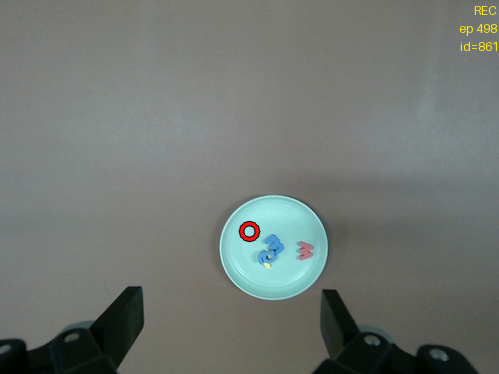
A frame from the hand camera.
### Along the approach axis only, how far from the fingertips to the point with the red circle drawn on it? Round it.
0.41 m

